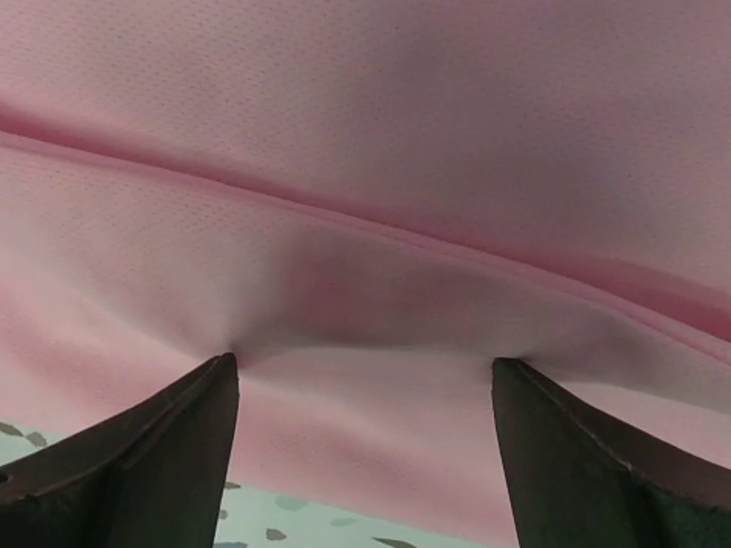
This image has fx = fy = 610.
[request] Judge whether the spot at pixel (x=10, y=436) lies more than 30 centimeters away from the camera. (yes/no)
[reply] no
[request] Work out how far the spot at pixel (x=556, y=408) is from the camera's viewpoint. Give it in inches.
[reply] 4 inches
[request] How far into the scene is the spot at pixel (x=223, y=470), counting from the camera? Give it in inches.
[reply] 5 inches
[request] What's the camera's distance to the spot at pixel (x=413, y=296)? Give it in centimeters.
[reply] 13 centimeters
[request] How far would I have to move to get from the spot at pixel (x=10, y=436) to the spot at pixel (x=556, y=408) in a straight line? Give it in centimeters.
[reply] 21 centimeters
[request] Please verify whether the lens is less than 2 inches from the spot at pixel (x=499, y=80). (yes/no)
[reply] no
